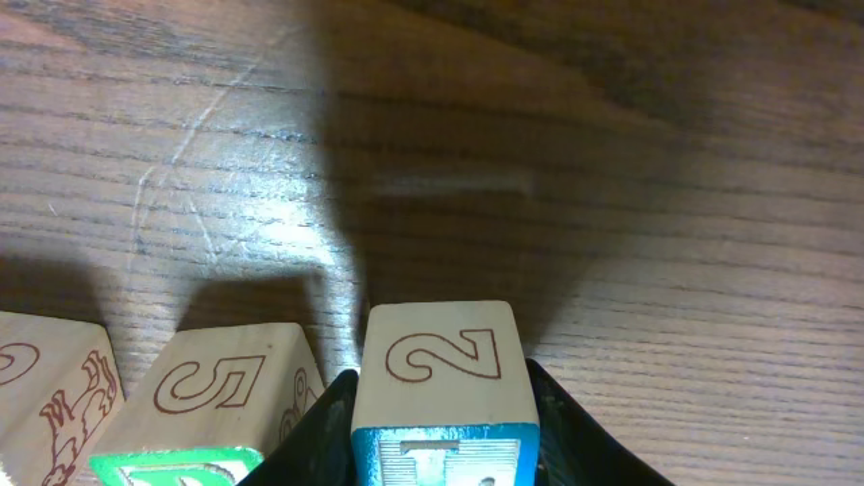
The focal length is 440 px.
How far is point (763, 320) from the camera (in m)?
0.096
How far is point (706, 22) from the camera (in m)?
0.066
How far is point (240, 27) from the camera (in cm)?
6.7
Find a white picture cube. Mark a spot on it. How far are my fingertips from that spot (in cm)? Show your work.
Where the fingertips would meet: at (426, 401), depth ≈ 9.5 cm
White picture cube: at (446, 424), depth ≈ 6.8 cm
Ahead = object depth − fingertip depth = 6.8 − 9.5 = -2.7 cm
Right of the fingertips ≈ 0.3 cm
Down from the fingertips ≈ -0.6 cm
Total distance = √(ahead² + right² + down²) = √((-2.7)² + 0.3² + (-0.6)²) = 2.8 cm
